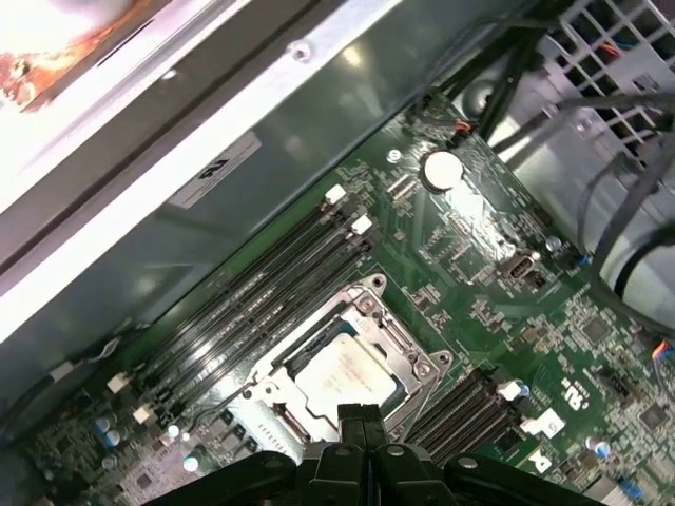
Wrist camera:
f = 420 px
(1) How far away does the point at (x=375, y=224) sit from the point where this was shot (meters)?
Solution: 0.228
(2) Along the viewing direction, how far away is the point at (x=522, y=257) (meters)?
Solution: 0.218
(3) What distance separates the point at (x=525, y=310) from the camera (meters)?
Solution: 0.230
